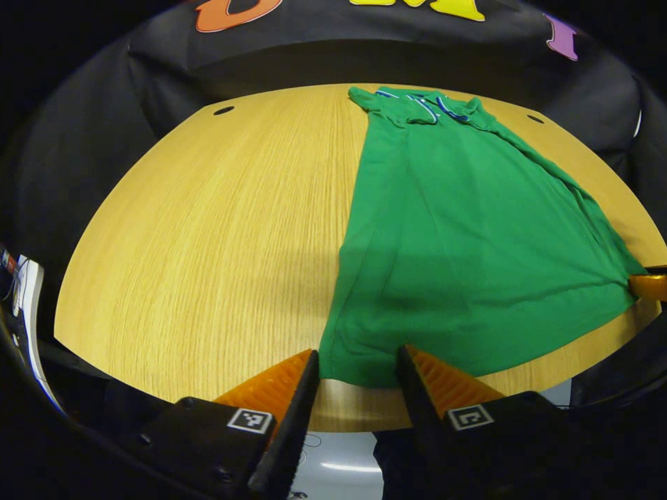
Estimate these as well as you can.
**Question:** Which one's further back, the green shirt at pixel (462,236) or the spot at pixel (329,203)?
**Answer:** I think the spot at pixel (329,203).

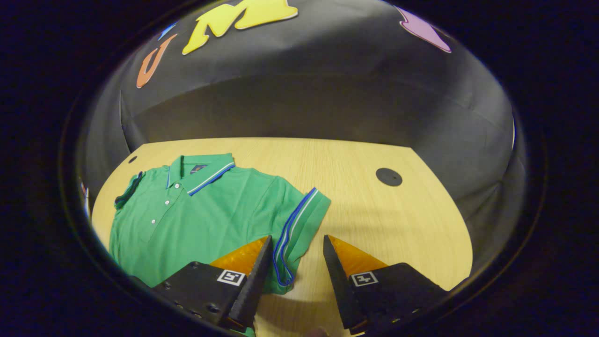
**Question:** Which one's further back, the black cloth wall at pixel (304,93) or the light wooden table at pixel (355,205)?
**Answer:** I think the black cloth wall.

